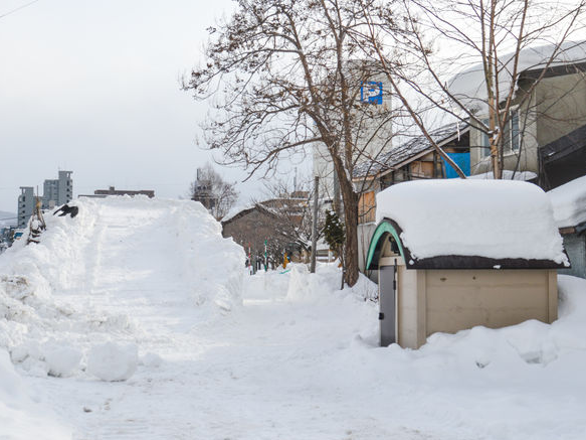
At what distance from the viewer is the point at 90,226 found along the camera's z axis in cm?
2316

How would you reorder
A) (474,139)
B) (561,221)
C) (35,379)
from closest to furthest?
(35,379) → (561,221) → (474,139)

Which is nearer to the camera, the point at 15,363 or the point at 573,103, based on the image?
the point at 15,363

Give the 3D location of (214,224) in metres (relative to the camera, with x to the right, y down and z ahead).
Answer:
(-2.86, 0.15, 22.87)

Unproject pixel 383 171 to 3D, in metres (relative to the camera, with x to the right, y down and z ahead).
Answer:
(3.84, -2.06, 27.41)

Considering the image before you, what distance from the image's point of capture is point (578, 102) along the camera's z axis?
17904 mm

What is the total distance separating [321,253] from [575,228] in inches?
1555

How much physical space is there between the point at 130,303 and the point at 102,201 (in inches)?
457

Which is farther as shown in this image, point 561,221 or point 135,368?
point 561,221

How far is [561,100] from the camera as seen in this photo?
17.9 metres

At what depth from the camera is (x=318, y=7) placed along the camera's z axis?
64.0 feet

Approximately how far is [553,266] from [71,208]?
17.9m

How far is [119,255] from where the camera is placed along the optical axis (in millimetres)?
20678

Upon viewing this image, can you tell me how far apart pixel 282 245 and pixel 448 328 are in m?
44.8

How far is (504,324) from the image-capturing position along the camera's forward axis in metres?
9.72

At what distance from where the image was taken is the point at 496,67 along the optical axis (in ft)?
49.1

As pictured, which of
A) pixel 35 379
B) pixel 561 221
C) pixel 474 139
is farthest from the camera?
pixel 474 139

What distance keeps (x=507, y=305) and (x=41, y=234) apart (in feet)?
52.4

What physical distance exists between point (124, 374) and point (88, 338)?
11.2ft

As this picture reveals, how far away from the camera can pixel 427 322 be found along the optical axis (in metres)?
9.65

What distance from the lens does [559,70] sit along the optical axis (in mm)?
17648

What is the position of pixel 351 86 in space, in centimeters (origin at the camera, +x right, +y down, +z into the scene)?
(159, -369, 1762)

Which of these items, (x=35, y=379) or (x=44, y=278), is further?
(x=44, y=278)
